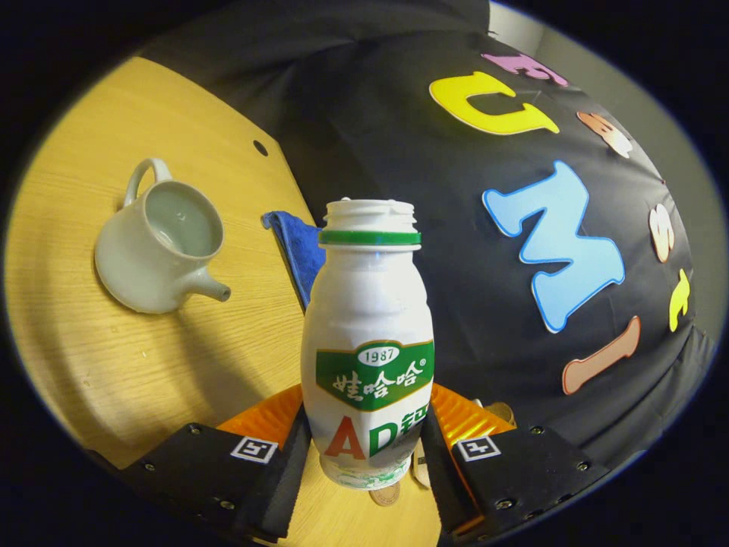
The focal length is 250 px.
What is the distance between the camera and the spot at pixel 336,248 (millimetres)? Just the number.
82
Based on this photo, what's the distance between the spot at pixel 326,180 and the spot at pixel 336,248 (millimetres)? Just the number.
507
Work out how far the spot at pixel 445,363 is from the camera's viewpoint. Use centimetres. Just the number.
45.9
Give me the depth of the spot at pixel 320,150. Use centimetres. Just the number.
52.5
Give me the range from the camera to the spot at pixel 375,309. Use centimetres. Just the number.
7.8
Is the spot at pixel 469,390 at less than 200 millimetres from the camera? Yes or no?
no
